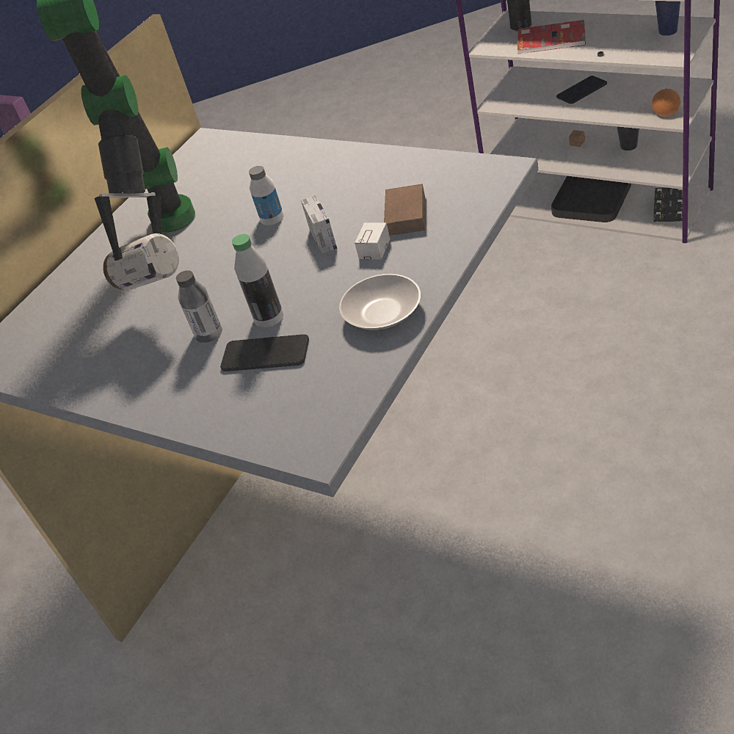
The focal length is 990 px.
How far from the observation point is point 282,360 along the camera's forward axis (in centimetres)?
163.5

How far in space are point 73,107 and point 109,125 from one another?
329mm

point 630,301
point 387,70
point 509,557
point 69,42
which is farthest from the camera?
point 387,70

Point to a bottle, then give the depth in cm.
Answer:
(256,283), 165.5 cm

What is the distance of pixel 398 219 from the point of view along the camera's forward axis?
1.821m

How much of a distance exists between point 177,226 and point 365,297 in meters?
0.505

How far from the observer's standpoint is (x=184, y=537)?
8.417 feet

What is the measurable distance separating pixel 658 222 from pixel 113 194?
1994 mm

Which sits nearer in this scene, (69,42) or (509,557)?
(69,42)

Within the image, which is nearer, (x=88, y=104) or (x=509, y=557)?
(x=88, y=104)

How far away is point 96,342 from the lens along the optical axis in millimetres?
1791

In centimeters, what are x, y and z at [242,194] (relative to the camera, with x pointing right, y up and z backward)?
(-25.9, 35.9, -205.5)

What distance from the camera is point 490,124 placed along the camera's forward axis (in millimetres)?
3799

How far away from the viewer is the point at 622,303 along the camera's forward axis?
9.584 ft

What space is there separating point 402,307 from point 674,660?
1.021 m

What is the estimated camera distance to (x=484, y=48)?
2986mm

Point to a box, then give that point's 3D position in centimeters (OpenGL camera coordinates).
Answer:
(372, 241), at (1.0, 22.6, -177.3)

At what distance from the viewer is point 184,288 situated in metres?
1.658

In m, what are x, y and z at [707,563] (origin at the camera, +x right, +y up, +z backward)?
(0.772, -0.445, -2.242)
